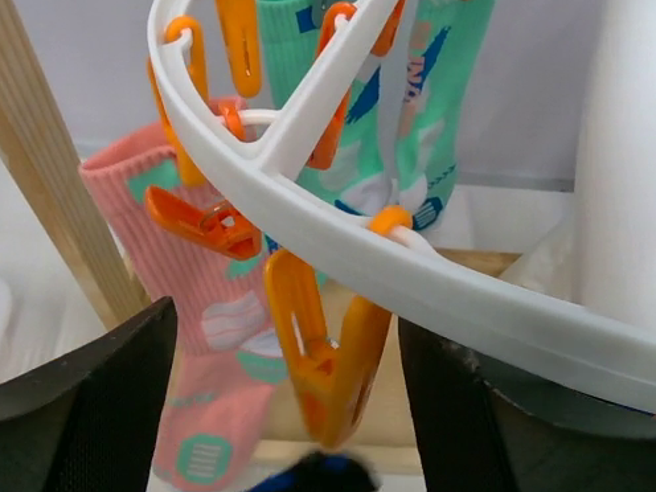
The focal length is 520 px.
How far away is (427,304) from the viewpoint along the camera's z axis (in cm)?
9.4

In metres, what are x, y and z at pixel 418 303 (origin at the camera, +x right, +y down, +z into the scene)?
(0.016, 0.010, 0.095)

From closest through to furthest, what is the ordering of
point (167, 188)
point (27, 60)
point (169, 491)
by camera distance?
point (167, 188), point (27, 60), point (169, 491)

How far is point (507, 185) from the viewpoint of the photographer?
740mm

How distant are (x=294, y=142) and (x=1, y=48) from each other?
186mm

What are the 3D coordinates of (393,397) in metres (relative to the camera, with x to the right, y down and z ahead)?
(0.069, 0.160, 0.557)

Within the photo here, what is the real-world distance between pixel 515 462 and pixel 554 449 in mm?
13

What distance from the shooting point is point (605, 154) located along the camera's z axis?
0.113 metres

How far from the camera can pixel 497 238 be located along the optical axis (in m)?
0.689

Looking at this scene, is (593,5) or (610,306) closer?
(610,306)

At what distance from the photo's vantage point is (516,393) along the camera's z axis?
3.37 inches

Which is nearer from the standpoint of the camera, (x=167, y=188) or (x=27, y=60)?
(x=167, y=188)

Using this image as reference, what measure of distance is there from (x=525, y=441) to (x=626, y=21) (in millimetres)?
105

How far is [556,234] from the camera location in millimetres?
523

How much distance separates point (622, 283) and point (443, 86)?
0.313 m

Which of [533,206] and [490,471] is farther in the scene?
[533,206]

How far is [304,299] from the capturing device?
0.128m

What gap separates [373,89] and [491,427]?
0.343 meters

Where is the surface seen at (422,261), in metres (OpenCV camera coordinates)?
(0.016, 0.003, 0.091)

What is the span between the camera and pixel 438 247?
26.33 inches

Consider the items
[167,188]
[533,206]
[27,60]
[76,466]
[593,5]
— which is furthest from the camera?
[533,206]

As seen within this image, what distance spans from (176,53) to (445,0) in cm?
23.1

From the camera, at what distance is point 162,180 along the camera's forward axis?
0.221 m
